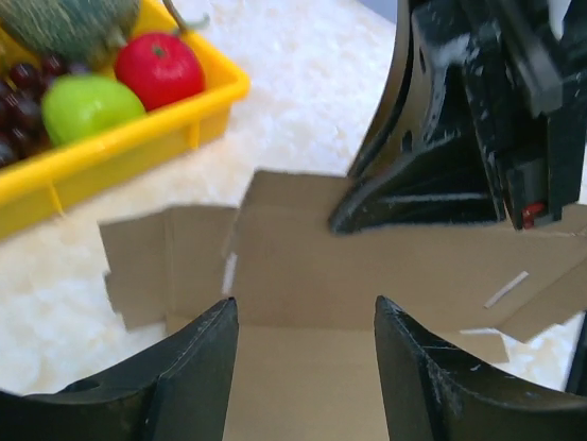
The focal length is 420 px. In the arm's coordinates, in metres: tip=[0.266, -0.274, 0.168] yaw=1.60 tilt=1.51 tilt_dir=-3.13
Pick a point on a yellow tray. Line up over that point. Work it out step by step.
Yellow tray: at (0, 204)
Going straight down, the gripper lands at: (252, 421)
Error right in the image ≈ -0.176 m
Error up in the image ≈ 0.107 m
Image right, in the arm's axes = (cos(yaw), sin(yaw)) = (cos(1.60), sin(1.60)) = (-0.029, 1.000)
Image up, in the arm's axes = (-sin(yaw), cos(yaw)) = (-1.000, -0.029)
Move = error right × image right + error up × image up = -0.176 × (-0.029, 1.000) + 0.107 × (-1.000, -0.029) = (-0.102, -0.179) m
Target = tip + move = (0.266, -0.274) + (-0.102, -0.179) = (0.164, -0.453) m
Distance to move = √((-0.102)² + (-0.179)²) = 0.206 m
Lined up before moving (within 0.02 m)? 0.206 ≥ 0.02, so no
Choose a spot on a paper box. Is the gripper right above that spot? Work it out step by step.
Paper box: at (307, 438)
Going straight down, the gripper lands at: (252, 421)
Error right in the image ≈ 0.037 m
Error up in the image ≈ -0.008 m
Image right, in the arm's axes = (cos(yaw), sin(yaw)) = (cos(1.60), sin(1.60)) = (-0.029, 1.000)
Image up, in the arm's axes = (-sin(yaw), cos(yaw)) = (-1.000, -0.029)
Move = error right × image right + error up × image up = 0.037 × (-0.029, 1.000) + (-0.008) × (-1.000, -0.029) = (0.007, 0.037) m
Target = tip + move = (0.266, -0.274) + (0.007, 0.037) = (0.273, -0.237) m
Distance to move = √(0.007² + 0.037²) = 0.038 m
Lined up (within 0.02 m)? 0.038 ≥ 0.02, so no
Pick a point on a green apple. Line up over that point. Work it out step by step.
Green apple: at (82, 105)
Going straight down, the gripper lands at: (252, 421)
Error right in the image ≈ -0.146 m
Error up in the image ≈ 0.186 m
Image right, in the arm's axes = (cos(yaw), sin(yaw)) = (cos(1.60), sin(1.60)) = (-0.029, 1.000)
Image up, in the arm's axes = (-sin(yaw), cos(yaw)) = (-1.000, -0.029)
Move = error right × image right + error up × image up = -0.146 × (-0.029, 1.000) + 0.186 × (-1.000, -0.029) = (-0.182, -0.151) m
Target = tip + move = (0.266, -0.274) + (-0.182, -0.151) = (0.084, -0.425) m
Distance to move = √((-0.182)² + (-0.151)²) = 0.236 m
Lined up before moving (within 0.02 m)? 0.236 ≥ 0.02, so no
